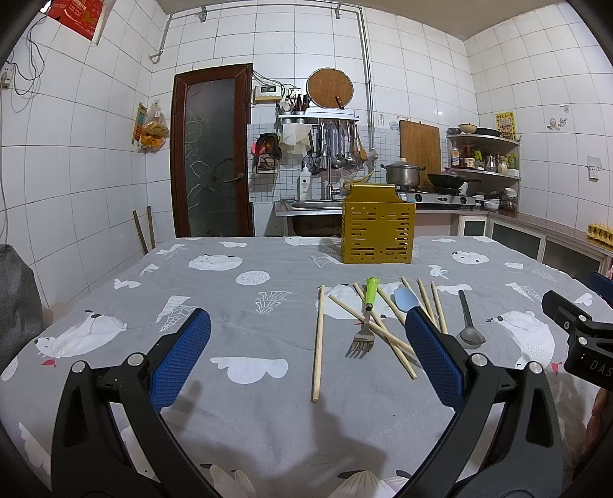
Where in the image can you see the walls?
[96, 153]

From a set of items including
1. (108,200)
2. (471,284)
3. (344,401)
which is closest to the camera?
(344,401)

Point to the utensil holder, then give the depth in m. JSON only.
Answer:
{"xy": [377, 229], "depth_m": 0.462}

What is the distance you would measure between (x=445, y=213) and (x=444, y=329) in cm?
140.5

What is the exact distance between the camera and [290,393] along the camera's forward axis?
176mm

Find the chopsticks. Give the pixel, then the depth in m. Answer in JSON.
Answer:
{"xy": [318, 337], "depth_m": 0.250}

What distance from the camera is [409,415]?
0.141m

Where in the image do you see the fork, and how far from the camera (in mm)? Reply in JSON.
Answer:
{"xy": [365, 321], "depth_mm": 278}

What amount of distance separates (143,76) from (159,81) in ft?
0.528

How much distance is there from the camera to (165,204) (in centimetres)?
161.1

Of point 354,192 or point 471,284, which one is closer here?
point 471,284

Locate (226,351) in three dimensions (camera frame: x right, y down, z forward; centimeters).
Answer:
(-8.6, 11.5, 22.6)

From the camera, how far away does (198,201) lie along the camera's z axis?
166.5 cm

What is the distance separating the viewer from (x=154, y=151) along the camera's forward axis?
1.480 meters

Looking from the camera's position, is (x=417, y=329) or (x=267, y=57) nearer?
(x=417, y=329)

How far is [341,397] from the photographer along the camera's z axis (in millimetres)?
169

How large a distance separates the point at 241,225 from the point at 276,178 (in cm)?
43.6

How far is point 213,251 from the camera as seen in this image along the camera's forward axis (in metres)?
0.550

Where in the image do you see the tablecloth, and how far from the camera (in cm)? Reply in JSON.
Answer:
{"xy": [238, 433], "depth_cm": 13.1}

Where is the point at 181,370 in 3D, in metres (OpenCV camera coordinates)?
(-0.048, 0.049, 0.073)

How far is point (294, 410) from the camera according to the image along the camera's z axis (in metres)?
0.157

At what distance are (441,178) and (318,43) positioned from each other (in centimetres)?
145.9

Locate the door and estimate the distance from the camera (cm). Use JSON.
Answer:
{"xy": [213, 153], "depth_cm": 158.3}
